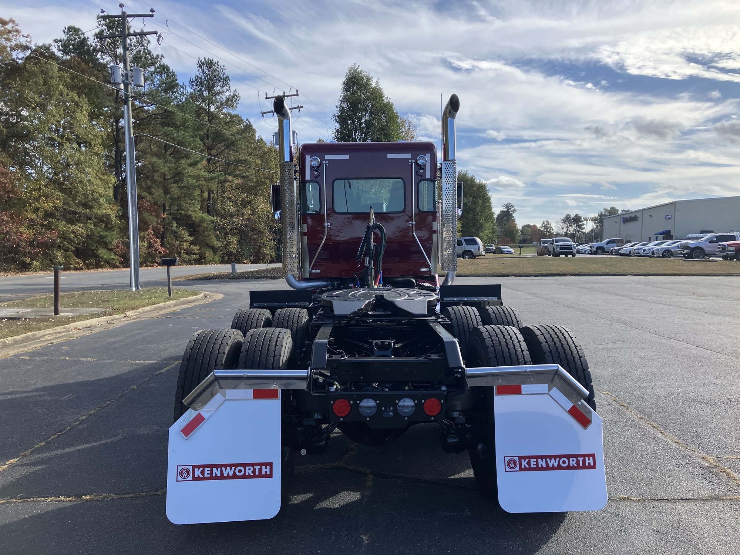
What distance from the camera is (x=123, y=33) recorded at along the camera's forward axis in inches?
762

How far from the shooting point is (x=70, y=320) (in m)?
10.4

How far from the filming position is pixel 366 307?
12.6ft

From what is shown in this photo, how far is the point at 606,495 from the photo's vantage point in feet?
9.21

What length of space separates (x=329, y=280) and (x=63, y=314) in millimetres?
7909

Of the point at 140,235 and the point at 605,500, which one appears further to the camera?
the point at 140,235

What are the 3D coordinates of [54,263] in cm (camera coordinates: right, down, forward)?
(-2012, -86, 3247)

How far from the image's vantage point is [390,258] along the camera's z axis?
6312 millimetres

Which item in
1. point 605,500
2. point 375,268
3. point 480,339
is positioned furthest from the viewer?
point 375,268

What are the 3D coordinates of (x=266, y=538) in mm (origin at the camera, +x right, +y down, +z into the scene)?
(-574, 1452, 2838)

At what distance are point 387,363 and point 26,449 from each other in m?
3.22

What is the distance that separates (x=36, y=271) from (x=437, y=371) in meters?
34.7

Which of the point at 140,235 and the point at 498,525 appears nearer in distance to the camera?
the point at 498,525

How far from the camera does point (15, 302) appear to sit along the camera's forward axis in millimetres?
13258

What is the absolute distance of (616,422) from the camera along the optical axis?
4.54 m

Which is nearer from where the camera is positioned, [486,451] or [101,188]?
[486,451]

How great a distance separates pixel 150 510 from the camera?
10.3ft

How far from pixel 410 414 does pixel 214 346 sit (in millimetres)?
1423

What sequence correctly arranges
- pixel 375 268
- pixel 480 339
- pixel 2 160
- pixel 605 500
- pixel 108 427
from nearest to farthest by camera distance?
1. pixel 605 500
2. pixel 480 339
3. pixel 108 427
4. pixel 375 268
5. pixel 2 160

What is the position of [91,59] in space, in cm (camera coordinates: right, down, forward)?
(-2005, -1571, 3669)

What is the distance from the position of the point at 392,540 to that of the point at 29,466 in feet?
9.34

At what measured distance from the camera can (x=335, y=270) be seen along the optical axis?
247 inches

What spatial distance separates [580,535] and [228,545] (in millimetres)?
1941
